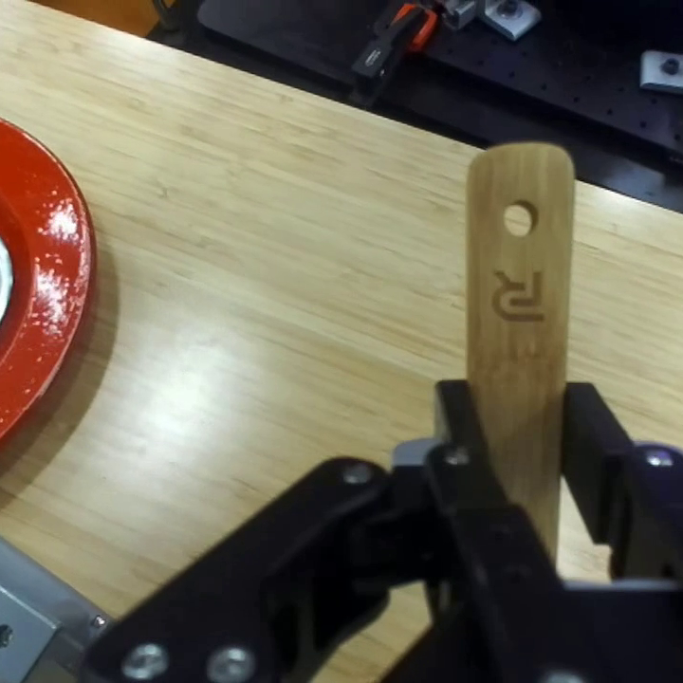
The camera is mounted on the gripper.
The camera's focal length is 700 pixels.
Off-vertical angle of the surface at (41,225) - 71 deg
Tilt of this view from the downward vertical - 28 deg
